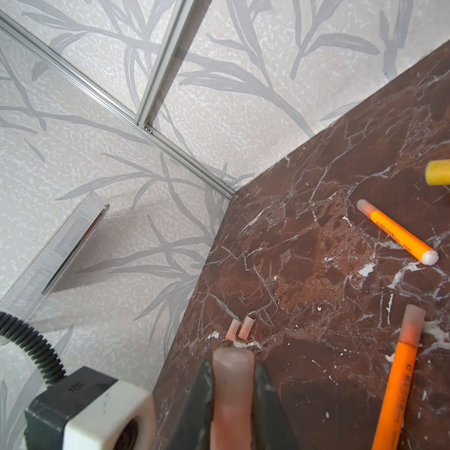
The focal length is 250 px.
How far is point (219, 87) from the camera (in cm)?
66.1
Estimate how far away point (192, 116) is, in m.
0.770
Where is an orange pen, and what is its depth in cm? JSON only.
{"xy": [426, 255], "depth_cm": 25.2}
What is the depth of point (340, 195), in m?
0.429
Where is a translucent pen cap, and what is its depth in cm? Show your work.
Position in the image: (411, 327)
Opposite edges: (408, 344), (416, 306)
Apparent size = √((416 - 408)² + (344 - 306)²) = 39 px
Real size ≈ 3.4 cm
Depth = focal length · real size / apparent size = 250 · 3.4 / 39 = 21.8 cm
